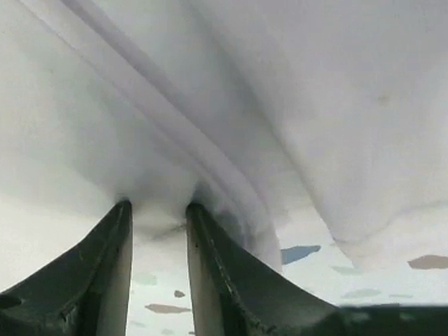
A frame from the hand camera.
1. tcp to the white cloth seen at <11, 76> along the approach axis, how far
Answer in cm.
0.6 cm
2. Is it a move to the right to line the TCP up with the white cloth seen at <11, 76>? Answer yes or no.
no
